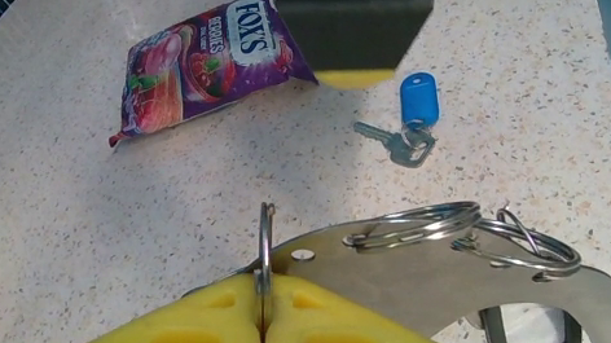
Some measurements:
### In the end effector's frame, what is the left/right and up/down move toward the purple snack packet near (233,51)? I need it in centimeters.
left 2.4, then down 5.1

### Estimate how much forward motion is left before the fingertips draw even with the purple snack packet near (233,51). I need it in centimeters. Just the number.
29.0

